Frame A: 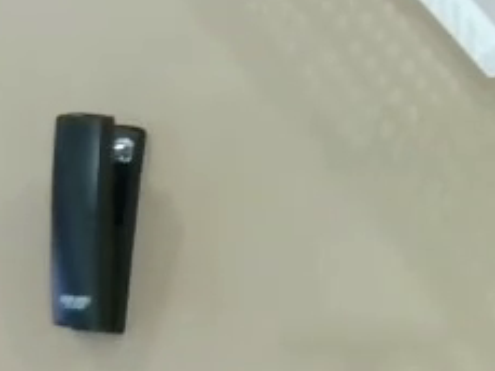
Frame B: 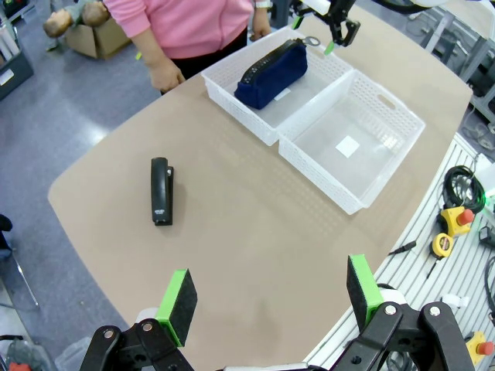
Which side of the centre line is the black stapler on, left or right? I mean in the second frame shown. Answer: left
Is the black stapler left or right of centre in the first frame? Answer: left
